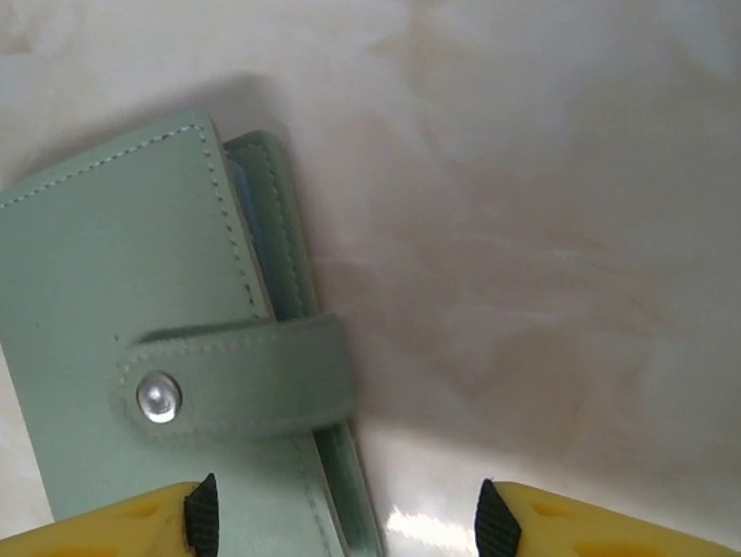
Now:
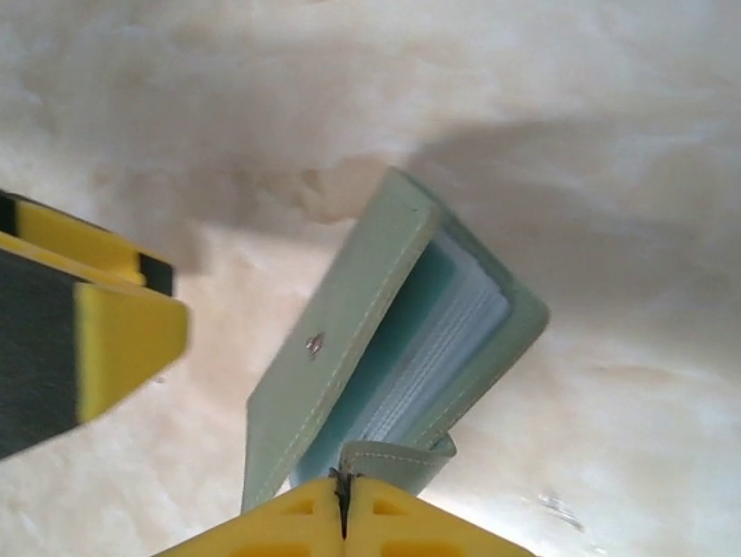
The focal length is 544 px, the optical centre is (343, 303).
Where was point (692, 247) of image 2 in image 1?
[557, 462]
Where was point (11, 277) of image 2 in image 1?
out of view
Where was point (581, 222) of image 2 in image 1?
[417, 417]
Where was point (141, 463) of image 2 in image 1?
out of view
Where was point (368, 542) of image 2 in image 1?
on the gripper
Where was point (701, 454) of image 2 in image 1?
out of view
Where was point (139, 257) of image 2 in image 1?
out of view
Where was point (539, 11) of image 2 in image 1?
[338, 107]
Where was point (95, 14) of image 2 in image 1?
out of view
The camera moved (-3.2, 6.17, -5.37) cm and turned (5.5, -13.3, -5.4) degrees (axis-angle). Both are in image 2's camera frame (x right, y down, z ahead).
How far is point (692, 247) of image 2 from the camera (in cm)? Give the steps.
In image 1: (557, 462)
Lens distortion: small
With the camera's turn undone = (557, 462) rotated by (-5.5, 13.3, 5.4) degrees = (710, 576)
Disparity in y = 576 − 247 = 329 px
Pixels from centre = 576 − 303 = 273 px
Depth = (focal length × move down − pixels from centre × move ahead) ÷ disparity = (544 × 6.17 − 273 × (-5.37)) ÷ 329 = (3356.48 − (-1466.01)) ÷ 329 = 4822.49 ÷ 329 = 14.7 cm
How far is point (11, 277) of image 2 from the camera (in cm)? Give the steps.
In image 1: out of view, so can't triangulate
Depth ≈ 11.8 cm
